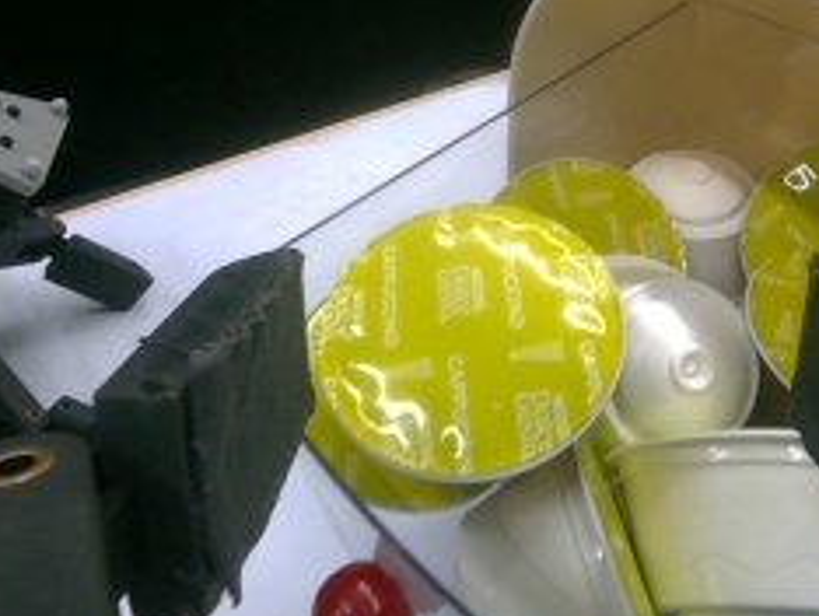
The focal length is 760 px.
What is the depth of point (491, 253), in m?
0.14
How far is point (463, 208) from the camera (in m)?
0.15
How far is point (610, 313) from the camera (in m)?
0.13
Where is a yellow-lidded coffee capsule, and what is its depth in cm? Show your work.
Position in the image: (463, 334)
Endpoints: (364, 448), (575, 238)
Size in the image = sqrt((575 - 364)**2 + (448 - 238)**2) = 298 px
Physical size ~ 5.3 cm
Distance from the camera = focal length * physical size / size in the image = 760 * 5.3 / 298 = 13.5 cm
